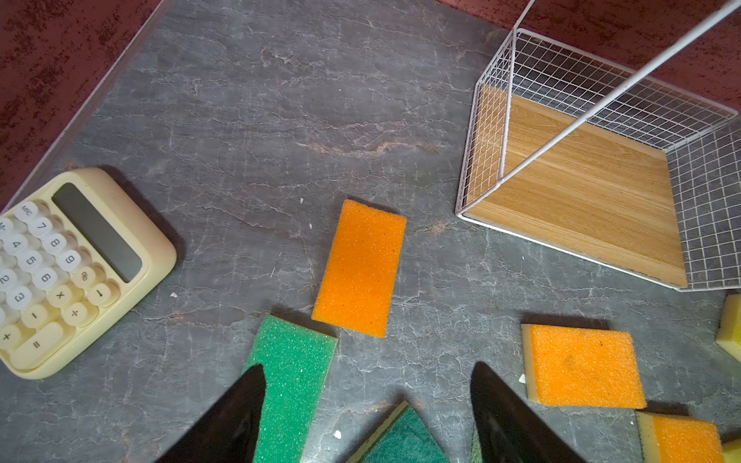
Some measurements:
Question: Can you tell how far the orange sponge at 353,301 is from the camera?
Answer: 24.7 cm

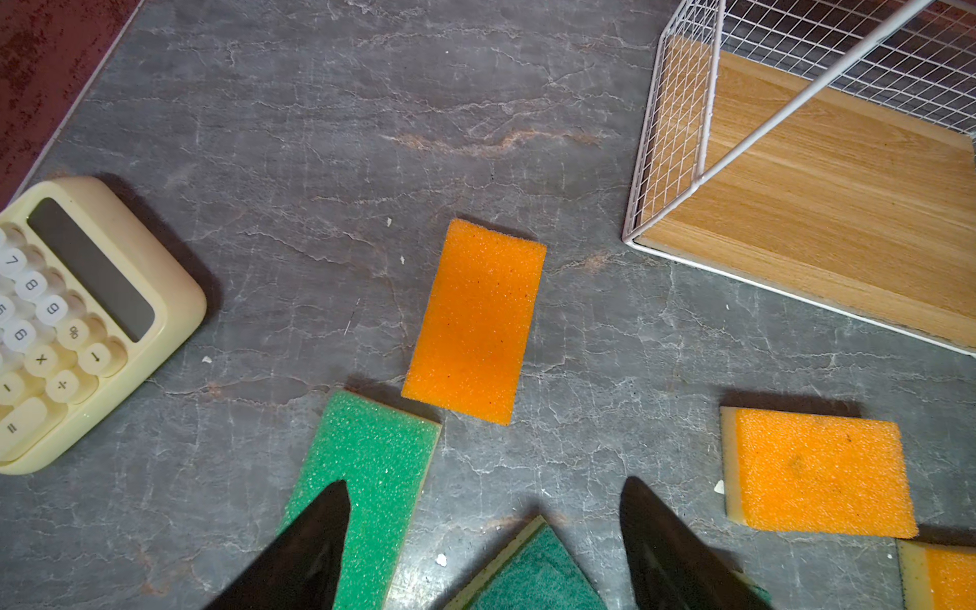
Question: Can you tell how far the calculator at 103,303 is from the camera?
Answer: 20.1 cm

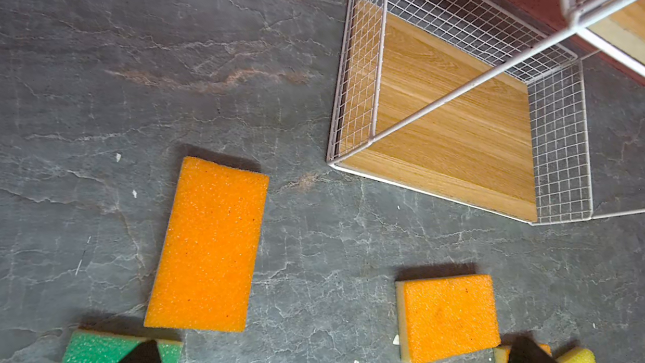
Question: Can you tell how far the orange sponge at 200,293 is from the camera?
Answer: 26.1 cm

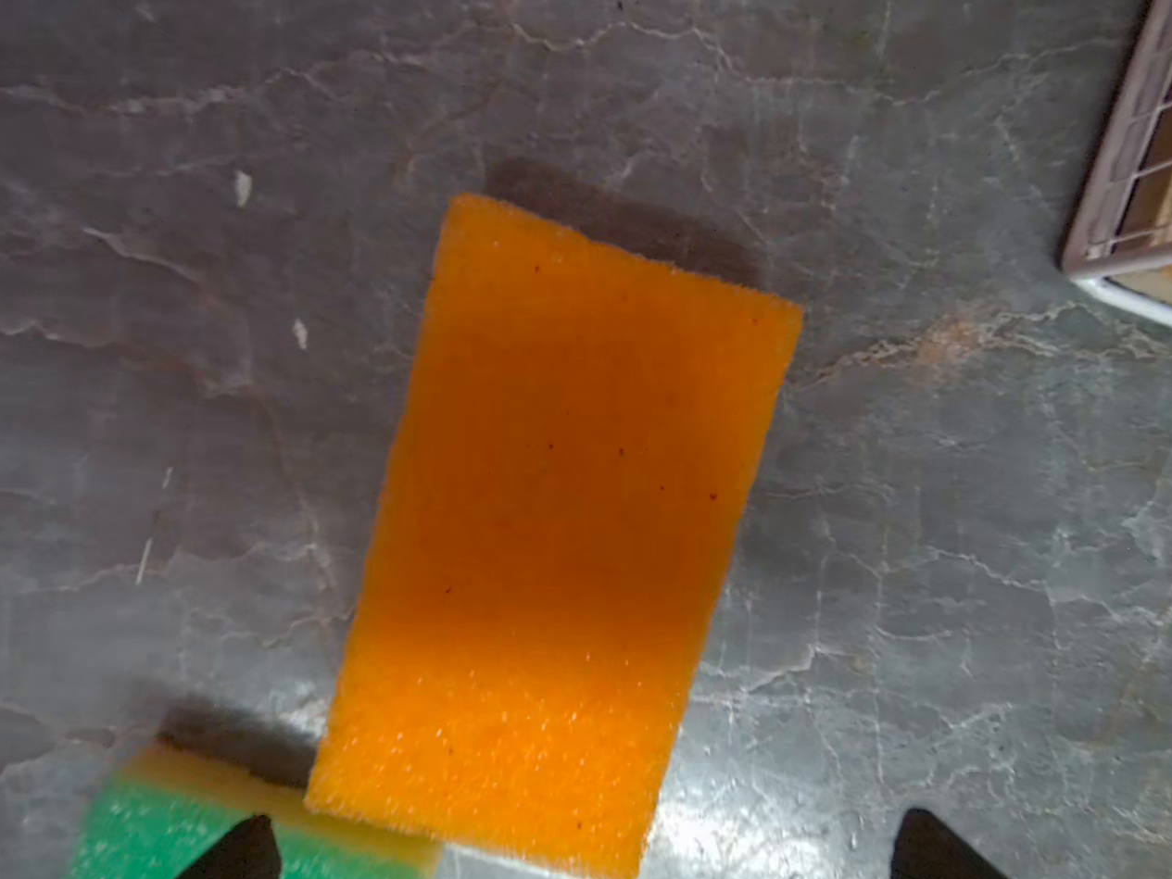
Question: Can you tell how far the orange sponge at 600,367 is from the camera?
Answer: 11.8 cm

